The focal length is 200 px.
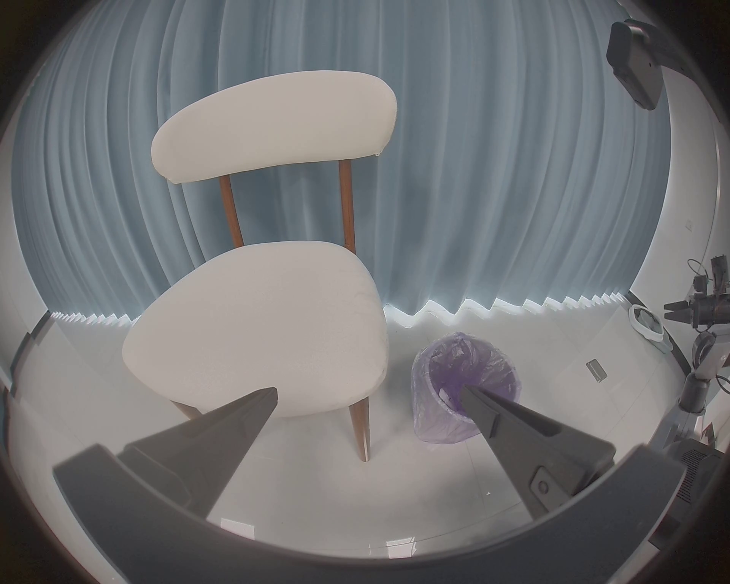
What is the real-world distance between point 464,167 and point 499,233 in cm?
33.7

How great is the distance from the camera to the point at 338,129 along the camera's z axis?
27.1 centimetres

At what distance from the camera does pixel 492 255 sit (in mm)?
789

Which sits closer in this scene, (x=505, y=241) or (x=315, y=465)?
(x=315, y=465)

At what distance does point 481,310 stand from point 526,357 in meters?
0.33

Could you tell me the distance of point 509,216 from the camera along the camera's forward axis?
66.0 centimetres

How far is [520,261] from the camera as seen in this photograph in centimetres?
79.9

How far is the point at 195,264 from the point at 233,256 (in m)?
0.32

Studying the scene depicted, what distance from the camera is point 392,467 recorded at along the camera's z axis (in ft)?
1.46

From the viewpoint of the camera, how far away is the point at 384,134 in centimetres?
26.4

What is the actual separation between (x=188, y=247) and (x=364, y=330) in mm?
659

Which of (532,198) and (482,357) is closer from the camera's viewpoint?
(482,357)

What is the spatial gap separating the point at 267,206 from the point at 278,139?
297 mm

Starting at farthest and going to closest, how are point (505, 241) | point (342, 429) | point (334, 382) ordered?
1. point (505, 241)
2. point (342, 429)
3. point (334, 382)

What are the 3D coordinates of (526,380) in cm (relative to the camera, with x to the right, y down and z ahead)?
(63.8, 33.9, 60.0)

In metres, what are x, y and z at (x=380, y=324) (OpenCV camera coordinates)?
(0.025, 0.048, 0.306)

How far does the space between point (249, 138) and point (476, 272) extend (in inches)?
33.75

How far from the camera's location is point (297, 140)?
0.29m

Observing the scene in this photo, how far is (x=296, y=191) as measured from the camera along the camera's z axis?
0.52 m

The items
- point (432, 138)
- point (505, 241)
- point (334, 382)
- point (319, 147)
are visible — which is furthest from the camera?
point (505, 241)

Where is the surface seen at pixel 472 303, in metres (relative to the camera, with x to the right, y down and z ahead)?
(0.589, 0.050, 0.999)

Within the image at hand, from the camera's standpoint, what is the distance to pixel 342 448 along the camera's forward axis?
0.50 m

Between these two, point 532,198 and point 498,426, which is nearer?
point 498,426
